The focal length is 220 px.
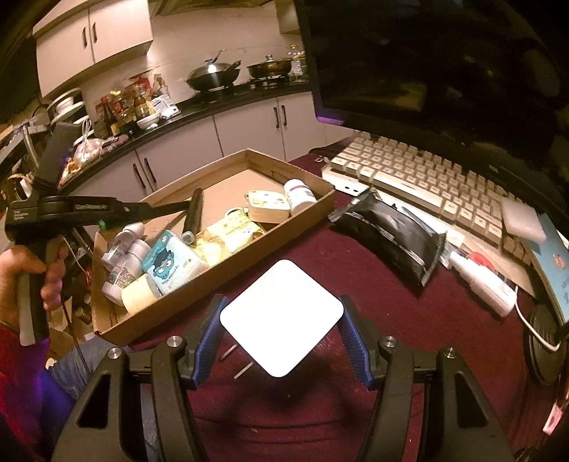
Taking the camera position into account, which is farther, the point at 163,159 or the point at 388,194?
the point at 163,159

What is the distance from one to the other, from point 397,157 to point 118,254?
0.420 meters

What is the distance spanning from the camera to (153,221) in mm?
305

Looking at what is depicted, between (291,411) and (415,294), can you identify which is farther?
(415,294)

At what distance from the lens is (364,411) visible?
0.116m

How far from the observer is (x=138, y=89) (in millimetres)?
742

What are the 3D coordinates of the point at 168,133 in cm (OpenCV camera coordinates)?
(-49.1, -46.3, 77.2)

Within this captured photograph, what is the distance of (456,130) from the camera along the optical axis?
8.83 inches

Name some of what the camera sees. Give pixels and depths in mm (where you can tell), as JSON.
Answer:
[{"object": "dark monitor", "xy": [426, 60]}, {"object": "keyboard", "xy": [409, 181], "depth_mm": 263}, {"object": "black pouch", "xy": [387, 231], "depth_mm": 200}, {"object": "white squeeze bottle", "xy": [480, 281]}]

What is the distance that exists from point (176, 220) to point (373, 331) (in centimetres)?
29.7

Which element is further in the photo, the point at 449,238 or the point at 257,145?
the point at 257,145

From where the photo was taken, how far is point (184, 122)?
79.3 cm

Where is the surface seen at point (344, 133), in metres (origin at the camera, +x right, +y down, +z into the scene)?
(0.485, -0.837, 1.510)

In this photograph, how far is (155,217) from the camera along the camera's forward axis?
24.1cm

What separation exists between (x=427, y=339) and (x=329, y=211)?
18.6cm

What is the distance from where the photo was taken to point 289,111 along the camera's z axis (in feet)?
3.643

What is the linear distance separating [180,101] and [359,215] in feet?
4.767

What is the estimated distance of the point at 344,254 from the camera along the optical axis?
22.7 cm
